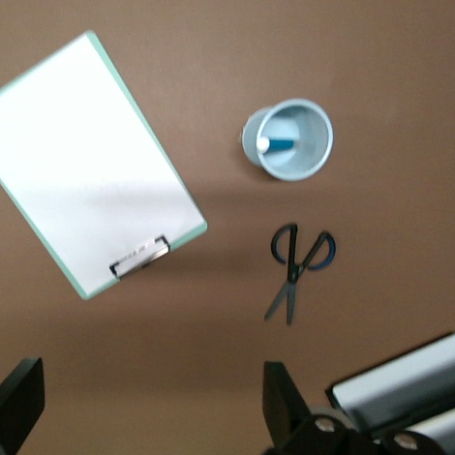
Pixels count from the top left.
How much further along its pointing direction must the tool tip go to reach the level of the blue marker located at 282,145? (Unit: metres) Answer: 0.356 m.
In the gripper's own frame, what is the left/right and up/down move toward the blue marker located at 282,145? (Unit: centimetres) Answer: Right 14.9 cm and up 13.8 cm.
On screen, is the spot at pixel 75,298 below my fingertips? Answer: No.
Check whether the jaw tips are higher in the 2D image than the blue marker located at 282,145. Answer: No.
